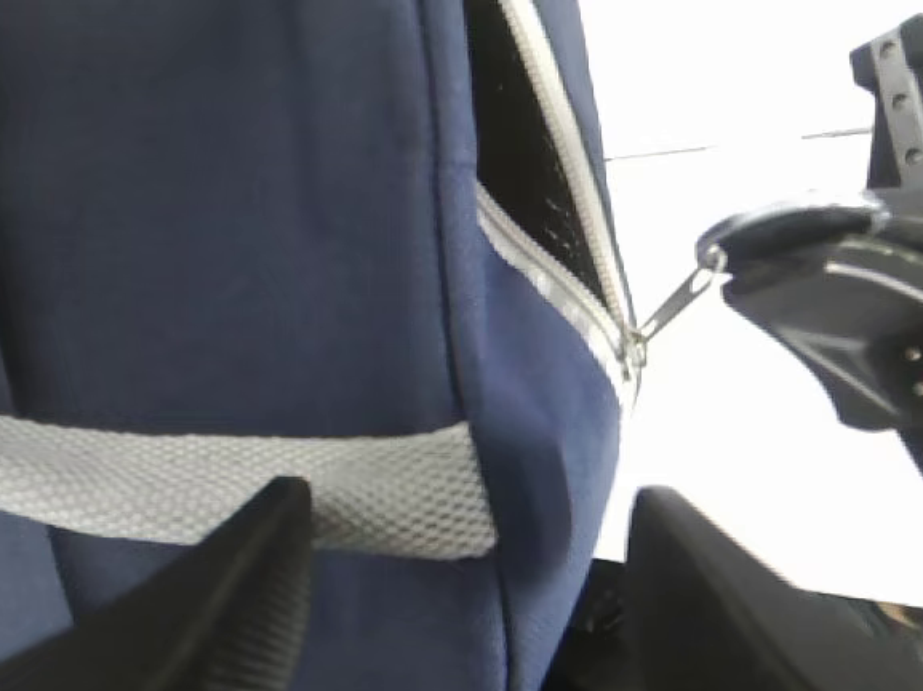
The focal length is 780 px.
Question: Describe the move, relative to the hand, that would put the fingertips at the grey handle at (194, 482). A rough figure will do.
Answer: Left: 45 mm, then up: 13 mm, then forward: 9 mm

